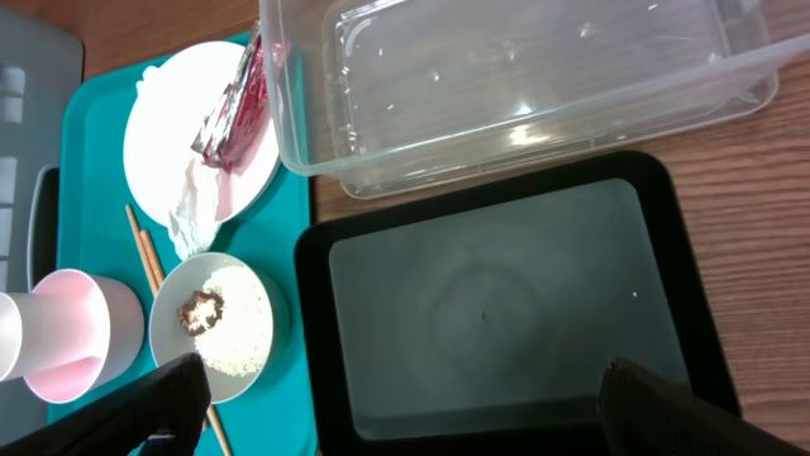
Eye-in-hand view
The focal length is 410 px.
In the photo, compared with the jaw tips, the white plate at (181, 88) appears higher.
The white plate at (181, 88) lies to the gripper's left.
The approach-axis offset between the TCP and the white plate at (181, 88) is 36.1 centimeters.
